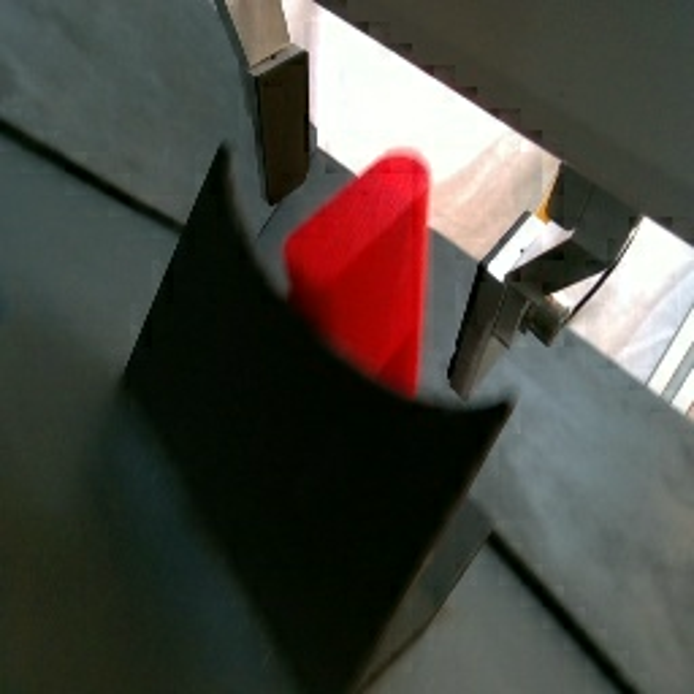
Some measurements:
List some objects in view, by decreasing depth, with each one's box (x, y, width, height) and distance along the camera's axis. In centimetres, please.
- red plastic block: [285, 155, 143, 241]; 12.2 cm
- black curved holder: [125, 149, 385, 545]; 11.2 cm

